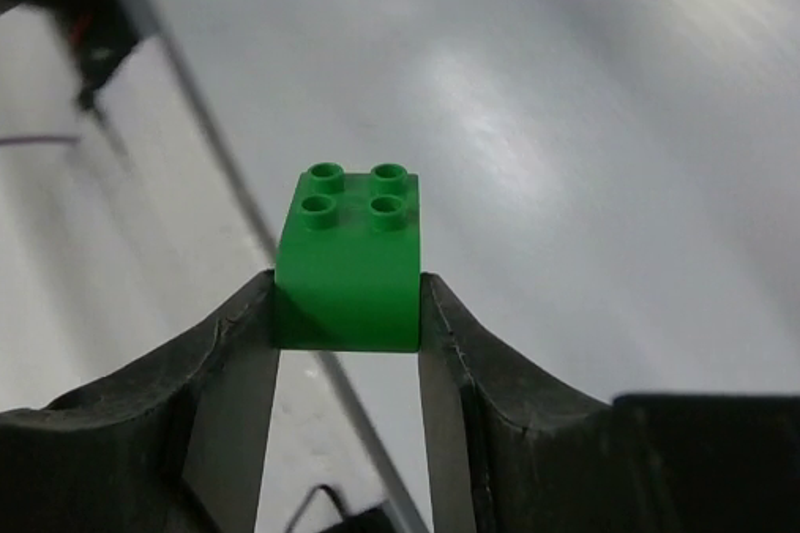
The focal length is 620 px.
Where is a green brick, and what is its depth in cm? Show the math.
Location: (349, 253)
Endpoints: (276, 255), (418, 259)
Size in pixels = √((418 - 276)² + (259 - 255)²) = 142 px
Actual size ≈ 3.1 cm
Depth = focal length · actual size / size in pixels = 620 · 3.1 / 142 = 13.5 cm
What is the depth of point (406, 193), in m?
0.154
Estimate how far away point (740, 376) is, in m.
0.288
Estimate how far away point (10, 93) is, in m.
0.668
